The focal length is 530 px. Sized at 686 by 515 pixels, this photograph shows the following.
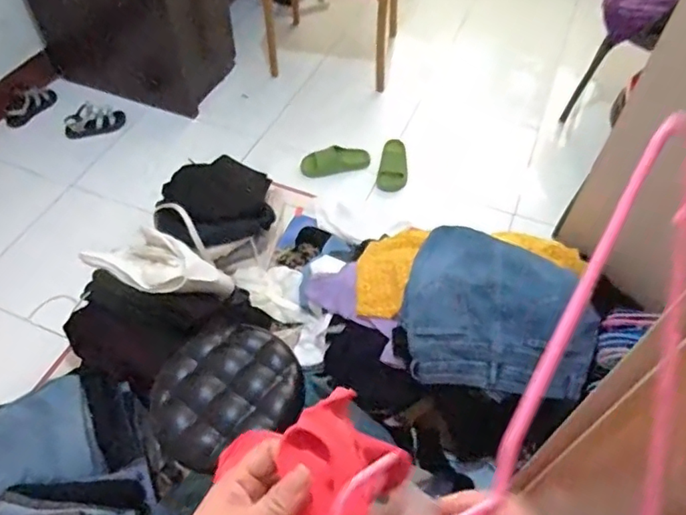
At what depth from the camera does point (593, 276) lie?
27.7 cm

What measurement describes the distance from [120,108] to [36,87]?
0.315 meters

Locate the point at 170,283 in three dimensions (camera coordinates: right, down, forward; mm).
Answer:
(-416, 64, 1283)

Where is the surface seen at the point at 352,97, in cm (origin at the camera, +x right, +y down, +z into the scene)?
(3.8, -62.7, 209.0)

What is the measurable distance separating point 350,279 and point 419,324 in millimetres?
266

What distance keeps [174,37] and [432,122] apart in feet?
3.296

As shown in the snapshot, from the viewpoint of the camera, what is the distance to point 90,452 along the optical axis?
1.151 metres

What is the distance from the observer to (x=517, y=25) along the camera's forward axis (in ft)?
8.393

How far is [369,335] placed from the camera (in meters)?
1.244

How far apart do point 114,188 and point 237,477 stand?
1.726m

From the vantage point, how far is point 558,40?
253.2cm

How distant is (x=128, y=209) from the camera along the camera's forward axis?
6.169 ft

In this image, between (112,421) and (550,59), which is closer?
(112,421)

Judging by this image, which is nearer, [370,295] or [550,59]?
[370,295]

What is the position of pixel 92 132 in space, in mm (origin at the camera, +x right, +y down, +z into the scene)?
(-904, -450, 1919)

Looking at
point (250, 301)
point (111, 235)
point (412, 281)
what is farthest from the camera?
point (111, 235)

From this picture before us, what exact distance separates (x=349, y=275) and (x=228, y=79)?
119.1cm

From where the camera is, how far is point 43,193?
1.779 metres

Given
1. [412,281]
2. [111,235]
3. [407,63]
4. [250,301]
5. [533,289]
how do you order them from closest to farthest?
[533,289], [412,281], [250,301], [111,235], [407,63]

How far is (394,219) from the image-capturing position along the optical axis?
5.866 feet

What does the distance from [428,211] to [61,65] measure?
1.493 m

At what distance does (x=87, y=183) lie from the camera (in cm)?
183.8

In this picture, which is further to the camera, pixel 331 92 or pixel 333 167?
pixel 331 92
